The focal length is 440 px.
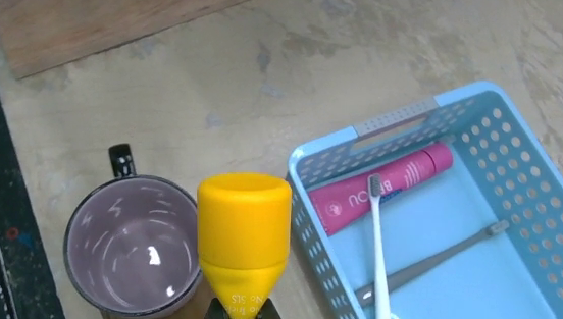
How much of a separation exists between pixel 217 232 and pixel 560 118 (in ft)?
1.671

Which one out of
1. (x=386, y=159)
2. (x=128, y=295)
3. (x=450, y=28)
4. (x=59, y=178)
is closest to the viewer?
(x=128, y=295)

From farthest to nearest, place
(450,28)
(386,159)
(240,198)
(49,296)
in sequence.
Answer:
(450,28) > (386,159) > (49,296) > (240,198)

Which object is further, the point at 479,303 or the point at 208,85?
the point at 208,85

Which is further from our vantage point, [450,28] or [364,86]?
[450,28]

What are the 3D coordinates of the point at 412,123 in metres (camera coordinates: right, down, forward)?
(0.110, -0.030, 0.387)

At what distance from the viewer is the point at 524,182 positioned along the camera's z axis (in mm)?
402

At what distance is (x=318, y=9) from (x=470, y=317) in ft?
1.167

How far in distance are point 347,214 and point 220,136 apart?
14.2cm

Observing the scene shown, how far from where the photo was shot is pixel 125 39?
1.485 feet

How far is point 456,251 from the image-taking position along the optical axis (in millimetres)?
418

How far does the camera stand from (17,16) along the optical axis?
435 mm

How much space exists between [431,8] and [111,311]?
1.591 ft

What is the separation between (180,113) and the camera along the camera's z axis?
0.434m

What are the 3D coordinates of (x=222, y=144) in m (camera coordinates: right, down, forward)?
(-0.057, -0.014, 0.428)

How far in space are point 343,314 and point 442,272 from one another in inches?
4.60

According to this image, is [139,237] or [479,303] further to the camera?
[479,303]

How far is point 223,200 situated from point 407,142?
1.084 feet

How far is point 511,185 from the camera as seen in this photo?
0.416 metres

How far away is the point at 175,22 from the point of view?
18.61 inches

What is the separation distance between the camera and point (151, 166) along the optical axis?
407 mm

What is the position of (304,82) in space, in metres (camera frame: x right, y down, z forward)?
(0.023, -0.080, 0.473)

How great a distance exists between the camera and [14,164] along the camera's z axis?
1.283 feet
